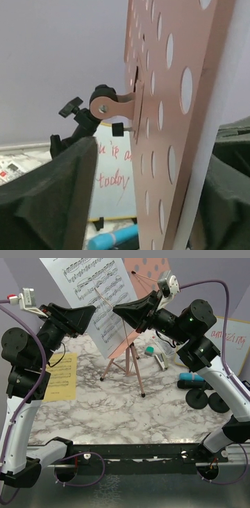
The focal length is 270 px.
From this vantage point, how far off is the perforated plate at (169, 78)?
120 mm.
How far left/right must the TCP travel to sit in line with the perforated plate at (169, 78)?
15 mm to the right.
